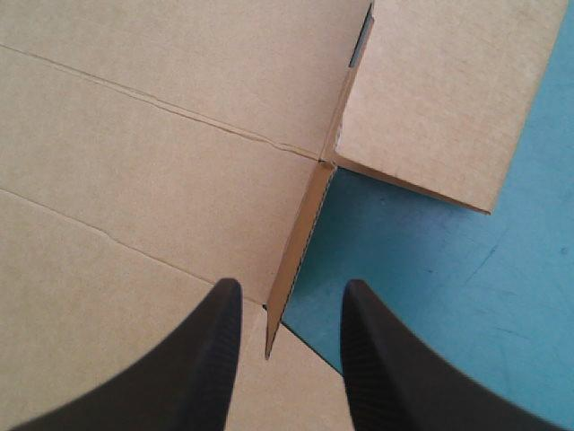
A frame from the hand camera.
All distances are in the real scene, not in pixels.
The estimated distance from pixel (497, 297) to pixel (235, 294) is 199 millimetres.
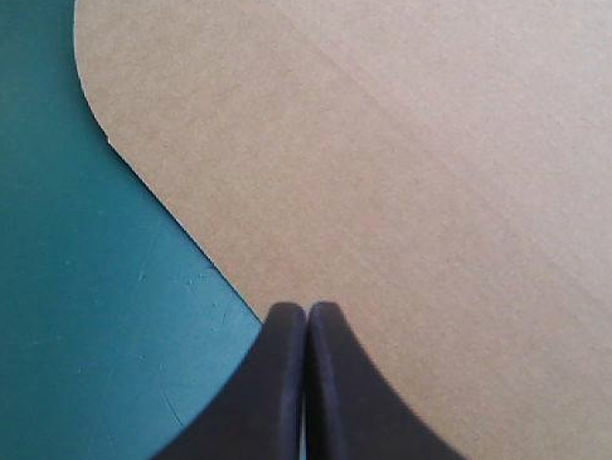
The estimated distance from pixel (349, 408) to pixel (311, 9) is 268 millimetres.
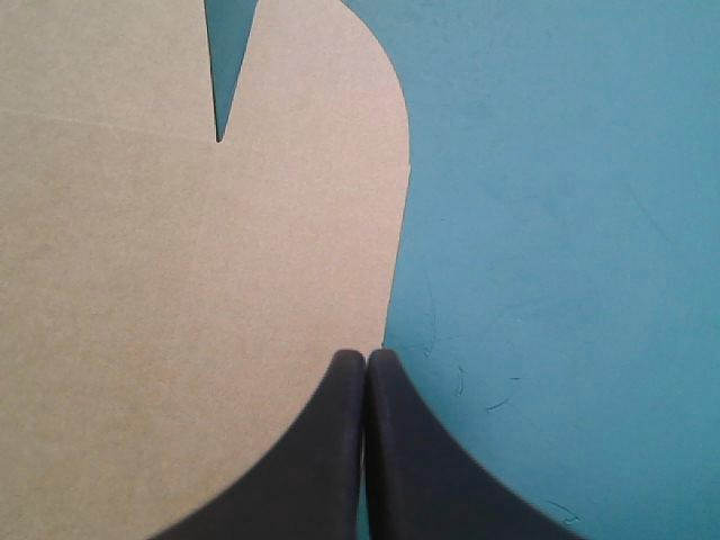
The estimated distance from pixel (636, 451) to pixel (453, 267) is 115 millimetres.
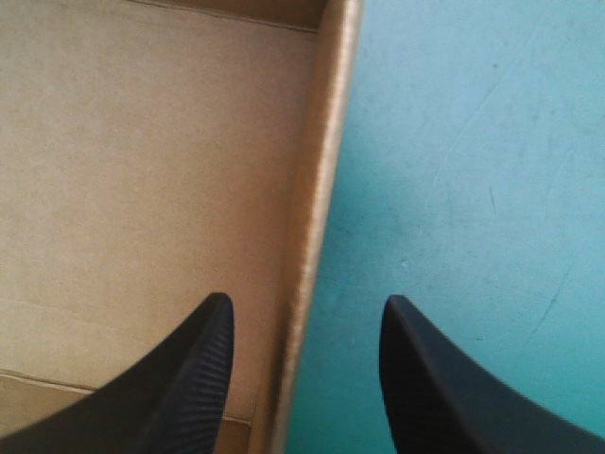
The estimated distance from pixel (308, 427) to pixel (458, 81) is 167 millimetres.
